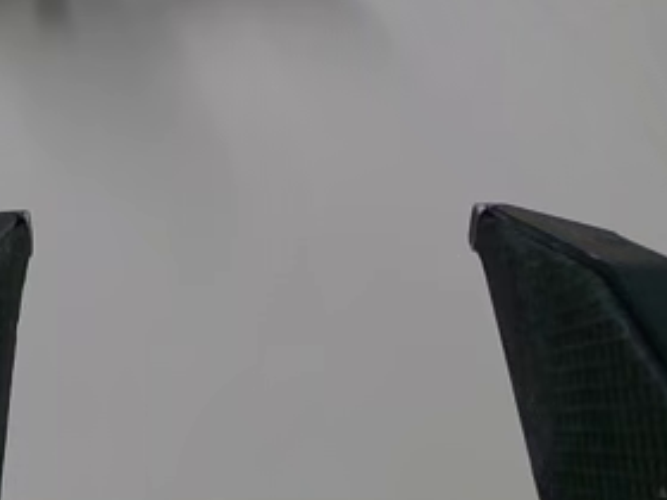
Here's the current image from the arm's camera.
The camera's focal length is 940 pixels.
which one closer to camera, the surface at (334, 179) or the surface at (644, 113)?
The surface at (334, 179) is the nearer one.

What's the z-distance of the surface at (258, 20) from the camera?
355 millimeters or so.

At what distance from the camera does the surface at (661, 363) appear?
Estimated at 75 millimeters.

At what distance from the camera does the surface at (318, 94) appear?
331 millimeters from the camera.

